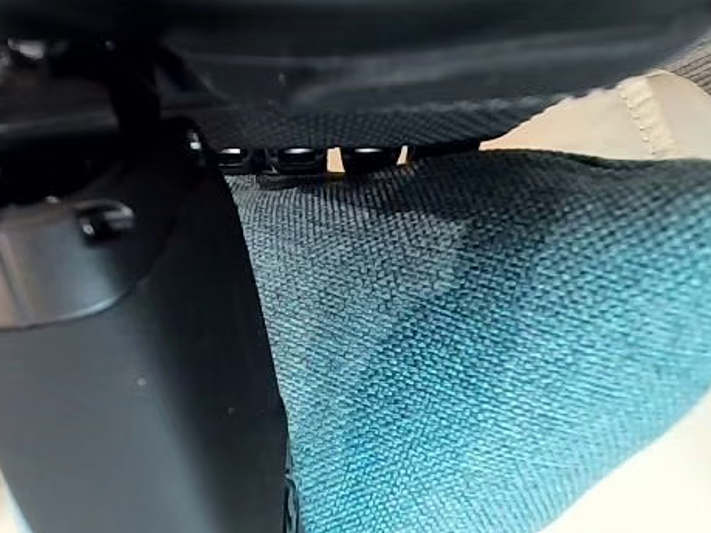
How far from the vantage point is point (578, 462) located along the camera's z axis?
92 mm

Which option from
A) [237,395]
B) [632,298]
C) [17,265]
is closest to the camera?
[17,265]

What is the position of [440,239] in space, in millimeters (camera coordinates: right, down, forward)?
(17, -5, 95)

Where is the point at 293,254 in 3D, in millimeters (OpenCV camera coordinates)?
(-14, -3, 105)

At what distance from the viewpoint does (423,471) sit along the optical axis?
0.304 feet

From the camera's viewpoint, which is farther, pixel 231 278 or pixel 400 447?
pixel 400 447

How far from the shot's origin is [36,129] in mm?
48

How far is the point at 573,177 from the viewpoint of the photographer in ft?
0.303

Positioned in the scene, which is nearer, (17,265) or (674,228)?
(17,265)

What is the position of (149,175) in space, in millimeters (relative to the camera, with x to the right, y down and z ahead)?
(-23, -10, 49)

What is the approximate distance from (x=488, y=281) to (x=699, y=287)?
3.2 cm

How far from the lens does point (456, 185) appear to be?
0.098 metres

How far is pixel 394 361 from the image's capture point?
0.093 meters

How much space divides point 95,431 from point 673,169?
0.326 feet

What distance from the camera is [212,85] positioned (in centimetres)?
5.7

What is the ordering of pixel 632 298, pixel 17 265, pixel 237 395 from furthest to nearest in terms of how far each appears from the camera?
pixel 632 298, pixel 237 395, pixel 17 265

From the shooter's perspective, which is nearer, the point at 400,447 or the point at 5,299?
the point at 5,299

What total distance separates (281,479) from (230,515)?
0.015 m

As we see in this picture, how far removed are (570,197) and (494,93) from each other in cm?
3.8

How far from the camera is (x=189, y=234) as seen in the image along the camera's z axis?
55 millimetres

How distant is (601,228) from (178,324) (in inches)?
2.88

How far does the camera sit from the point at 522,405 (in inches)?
3.52
